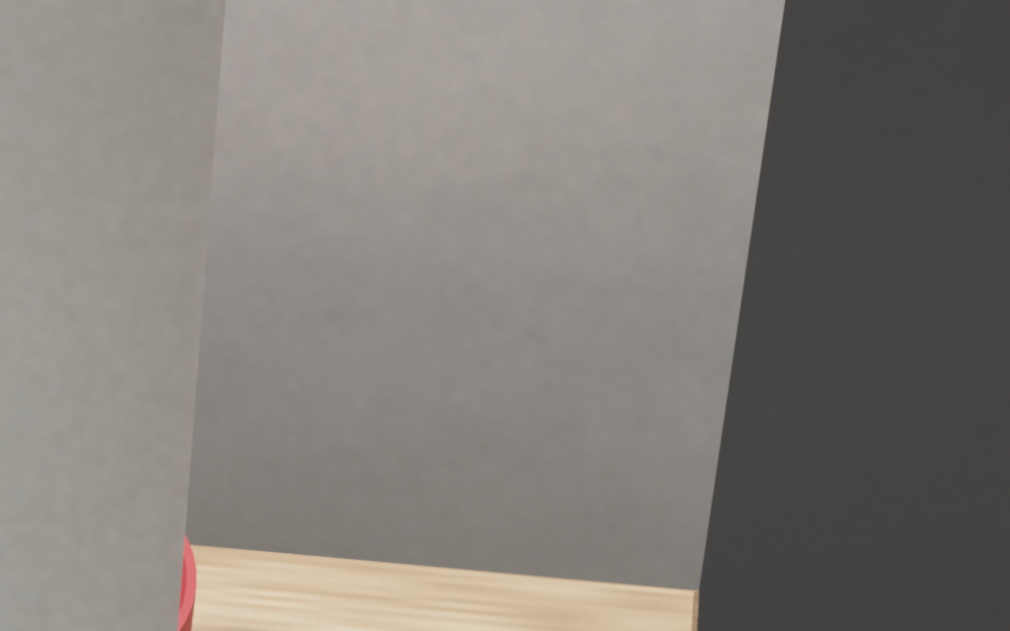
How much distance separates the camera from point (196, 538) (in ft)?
3.59

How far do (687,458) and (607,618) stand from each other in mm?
183

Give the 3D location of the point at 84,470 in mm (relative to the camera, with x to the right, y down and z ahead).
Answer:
(-61, 23, 356)

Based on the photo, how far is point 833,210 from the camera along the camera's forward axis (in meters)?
1.99

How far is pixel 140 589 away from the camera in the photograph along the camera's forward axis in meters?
0.39

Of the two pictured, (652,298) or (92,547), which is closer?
(92,547)

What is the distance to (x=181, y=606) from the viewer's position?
748mm

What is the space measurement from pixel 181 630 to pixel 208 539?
353 millimetres

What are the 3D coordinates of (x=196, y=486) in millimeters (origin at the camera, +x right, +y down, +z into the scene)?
(-133, 74, 1064)

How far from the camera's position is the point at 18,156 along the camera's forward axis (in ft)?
1.01

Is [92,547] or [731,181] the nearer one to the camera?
[92,547]

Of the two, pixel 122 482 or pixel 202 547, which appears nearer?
pixel 122 482

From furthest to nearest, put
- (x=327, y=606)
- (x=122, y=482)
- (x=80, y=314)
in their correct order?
(x=327, y=606), (x=122, y=482), (x=80, y=314)

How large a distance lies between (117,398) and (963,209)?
1.70 metres

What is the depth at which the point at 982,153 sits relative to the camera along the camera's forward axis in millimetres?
2031

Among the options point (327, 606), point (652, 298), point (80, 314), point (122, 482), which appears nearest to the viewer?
point (80, 314)

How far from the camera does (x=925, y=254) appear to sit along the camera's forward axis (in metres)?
1.96

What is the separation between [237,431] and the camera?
40.53 inches

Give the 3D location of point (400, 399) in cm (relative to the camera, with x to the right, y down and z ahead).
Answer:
(-4.3, 3.4, 100.2)

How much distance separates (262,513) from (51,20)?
79.1cm

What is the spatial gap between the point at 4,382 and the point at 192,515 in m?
0.75

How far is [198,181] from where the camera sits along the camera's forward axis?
1.103ft

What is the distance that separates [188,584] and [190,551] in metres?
0.01
